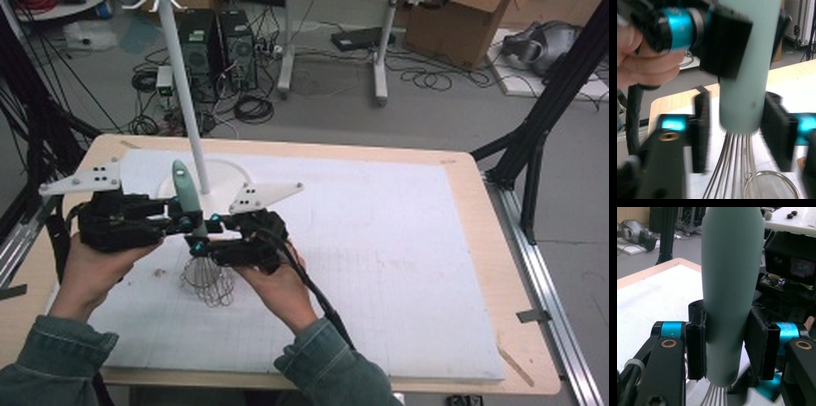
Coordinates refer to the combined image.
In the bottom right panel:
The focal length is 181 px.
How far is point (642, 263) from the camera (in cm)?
208.8
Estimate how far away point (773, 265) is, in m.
0.15
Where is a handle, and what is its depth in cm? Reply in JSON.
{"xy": [730, 281], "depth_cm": 7.9}
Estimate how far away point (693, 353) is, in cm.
8.1
